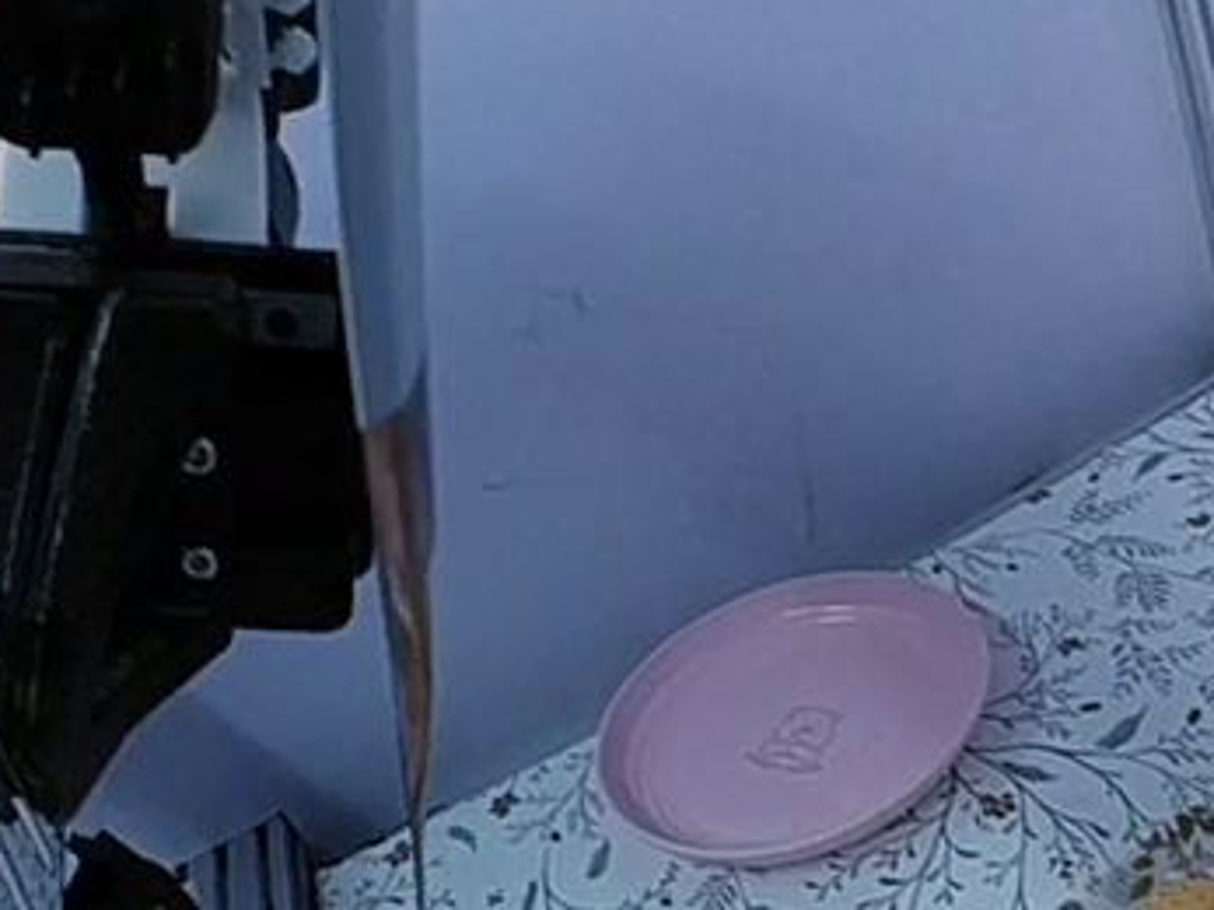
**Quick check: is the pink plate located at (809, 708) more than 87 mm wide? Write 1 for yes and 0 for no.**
1

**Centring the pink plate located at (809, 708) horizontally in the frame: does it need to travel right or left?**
Left.

